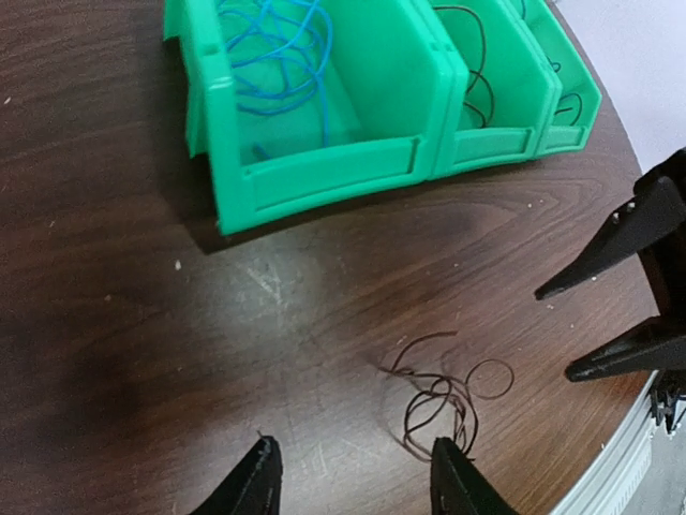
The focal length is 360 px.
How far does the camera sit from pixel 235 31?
0.637 feet

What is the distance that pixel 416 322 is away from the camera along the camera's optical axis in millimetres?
214

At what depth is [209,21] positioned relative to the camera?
0.105 metres

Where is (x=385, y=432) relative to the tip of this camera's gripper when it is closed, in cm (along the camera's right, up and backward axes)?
(1.8, -4.1, -9.7)

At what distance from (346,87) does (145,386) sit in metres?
0.209

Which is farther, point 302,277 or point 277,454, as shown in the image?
point 302,277

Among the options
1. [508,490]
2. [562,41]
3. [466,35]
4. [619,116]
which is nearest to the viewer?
[508,490]

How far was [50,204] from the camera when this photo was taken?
135 mm

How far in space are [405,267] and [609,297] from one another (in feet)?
0.945

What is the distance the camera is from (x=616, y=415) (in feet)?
1.029

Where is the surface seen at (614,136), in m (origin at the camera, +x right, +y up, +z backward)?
(0.436, 0.218, -0.464)

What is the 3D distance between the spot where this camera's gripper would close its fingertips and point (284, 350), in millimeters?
91

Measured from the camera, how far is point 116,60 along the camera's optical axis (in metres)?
0.159

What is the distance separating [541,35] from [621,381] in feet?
1.293

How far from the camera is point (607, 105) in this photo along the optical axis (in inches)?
19.19

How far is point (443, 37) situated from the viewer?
159 mm

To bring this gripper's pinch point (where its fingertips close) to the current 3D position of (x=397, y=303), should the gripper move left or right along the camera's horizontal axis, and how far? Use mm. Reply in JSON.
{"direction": "right", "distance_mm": 25}

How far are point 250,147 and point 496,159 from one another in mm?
161

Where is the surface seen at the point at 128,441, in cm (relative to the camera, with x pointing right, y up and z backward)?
(-10.4, -8.1, -13.3)

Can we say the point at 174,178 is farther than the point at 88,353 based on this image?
Yes

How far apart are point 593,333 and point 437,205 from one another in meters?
0.227

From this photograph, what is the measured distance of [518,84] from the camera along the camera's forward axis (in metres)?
0.230

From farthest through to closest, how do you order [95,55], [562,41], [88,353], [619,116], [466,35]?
[619,116], [562,41], [466,35], [95,55], [88,353]

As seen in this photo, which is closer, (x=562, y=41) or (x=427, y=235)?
(x=427, y=235)

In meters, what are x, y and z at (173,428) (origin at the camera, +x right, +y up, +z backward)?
(-0.084, -0.075, -0.144)

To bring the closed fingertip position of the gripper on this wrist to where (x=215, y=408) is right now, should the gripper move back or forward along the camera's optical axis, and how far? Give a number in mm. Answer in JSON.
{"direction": "forward", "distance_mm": 62}

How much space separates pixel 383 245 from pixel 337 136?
0.237 ft
